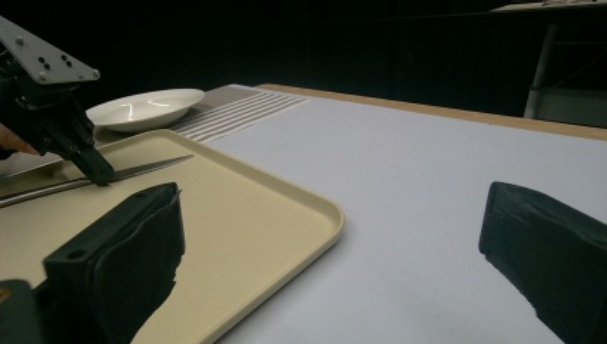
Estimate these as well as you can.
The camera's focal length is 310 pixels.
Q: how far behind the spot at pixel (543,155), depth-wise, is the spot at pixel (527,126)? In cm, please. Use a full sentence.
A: The depth of the spot at pixel (527,126) exceeds that of the spot at pixel (543,155) by 7.4 centimetres.
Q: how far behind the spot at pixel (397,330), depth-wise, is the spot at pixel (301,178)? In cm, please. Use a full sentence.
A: The depth of the spot at pixel (301,178) exceeds that of the spot at pixel (397,330) by 15.8 centimetres.
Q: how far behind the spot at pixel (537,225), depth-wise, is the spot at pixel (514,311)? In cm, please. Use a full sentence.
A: The depth of the spot at pixel (514,311) exceeds that of the spot at pixel (537,225) by 10.8 centimetres.
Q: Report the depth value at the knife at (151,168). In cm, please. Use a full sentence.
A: The distance from the camera to the knife at (151,168) is 37.6 centimetres.
